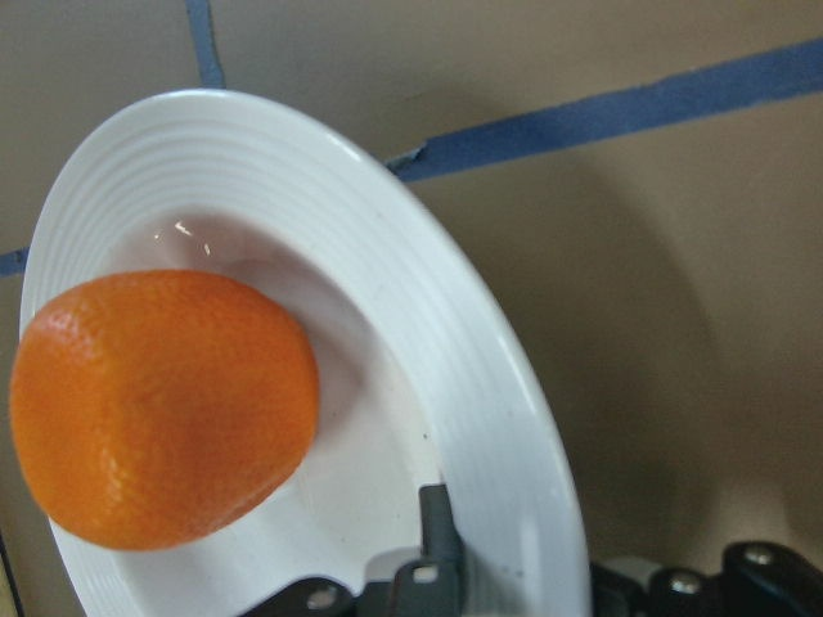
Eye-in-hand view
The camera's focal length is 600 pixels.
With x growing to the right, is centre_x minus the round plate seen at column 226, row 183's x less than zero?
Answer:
no
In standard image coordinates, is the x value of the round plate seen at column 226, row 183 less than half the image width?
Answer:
yes
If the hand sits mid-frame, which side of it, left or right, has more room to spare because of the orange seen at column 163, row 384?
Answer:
right
